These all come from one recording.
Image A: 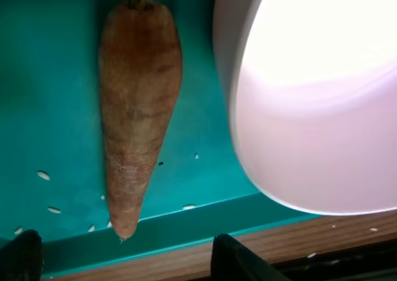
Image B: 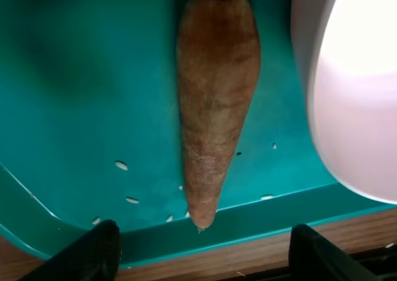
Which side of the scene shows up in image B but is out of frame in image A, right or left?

Left

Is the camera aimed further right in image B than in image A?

No

